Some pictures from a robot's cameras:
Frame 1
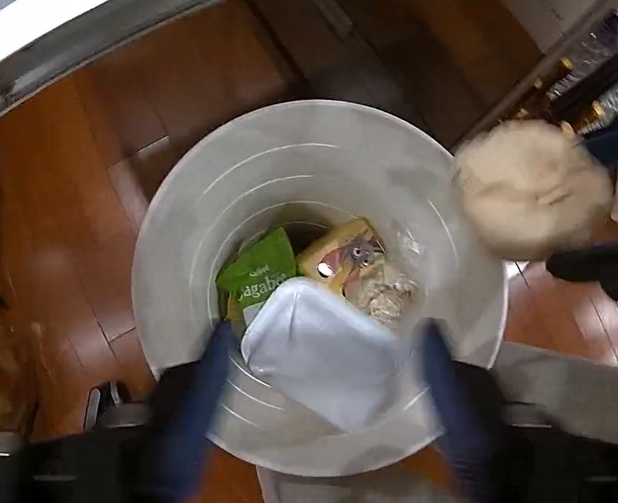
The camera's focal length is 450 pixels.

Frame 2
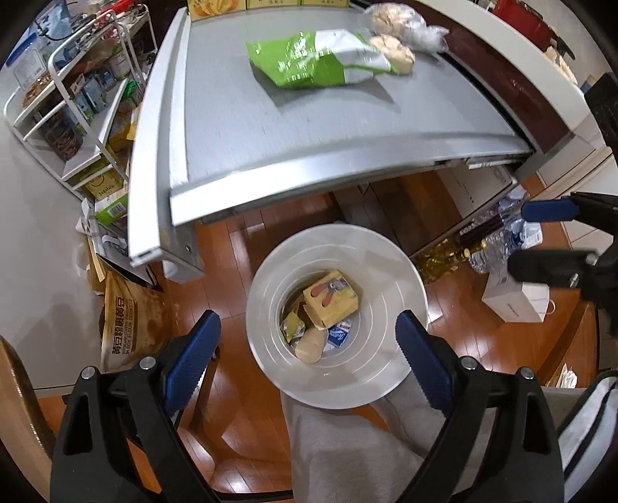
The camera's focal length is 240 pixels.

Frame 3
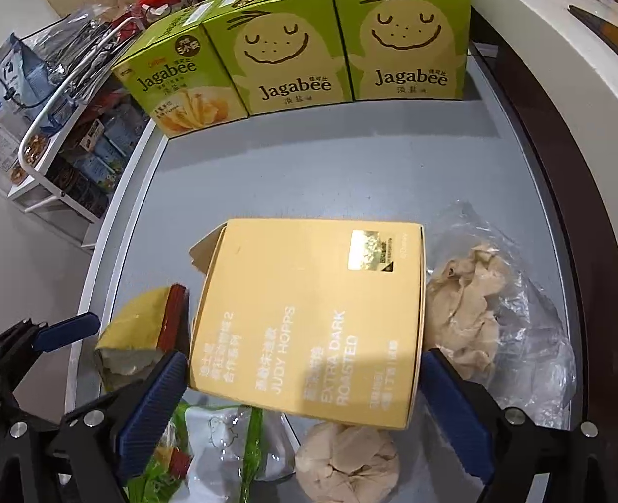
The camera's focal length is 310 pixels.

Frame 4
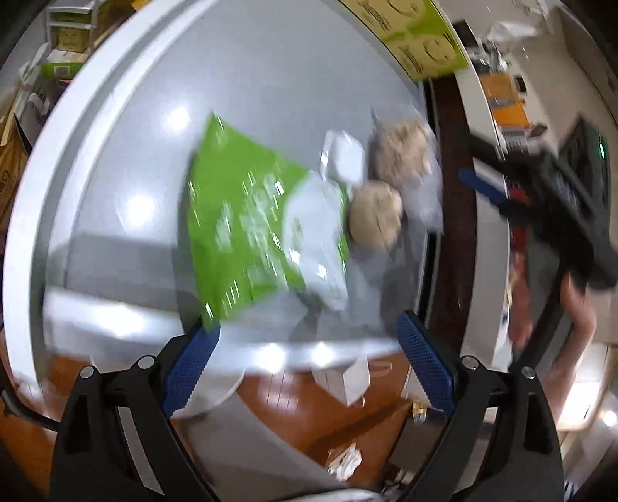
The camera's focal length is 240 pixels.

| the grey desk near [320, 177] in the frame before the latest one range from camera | 22.5 cm |
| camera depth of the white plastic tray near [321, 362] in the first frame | 12.4 cm |
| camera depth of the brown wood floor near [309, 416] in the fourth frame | 116.9 cm |
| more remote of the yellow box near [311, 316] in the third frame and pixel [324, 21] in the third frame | Pixel [324, 21] in the third frame |
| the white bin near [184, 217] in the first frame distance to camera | 34.0 cm |
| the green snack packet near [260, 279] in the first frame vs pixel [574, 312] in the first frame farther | Pixel [574, 312] in the first frame |
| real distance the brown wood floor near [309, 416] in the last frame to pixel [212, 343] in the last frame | 142.5 cm |
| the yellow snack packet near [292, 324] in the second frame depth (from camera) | 49.1 cm |
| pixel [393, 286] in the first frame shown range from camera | 44.2 cm |
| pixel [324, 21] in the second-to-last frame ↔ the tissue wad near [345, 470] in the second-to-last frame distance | 28.6 cm |
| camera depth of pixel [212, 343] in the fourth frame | 10.1 cm |
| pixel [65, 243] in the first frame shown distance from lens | 76.1 cm |
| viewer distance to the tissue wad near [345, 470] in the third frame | 11.9 cm |
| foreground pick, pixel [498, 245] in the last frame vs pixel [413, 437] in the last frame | Pixel [498, 245] in the last frame |
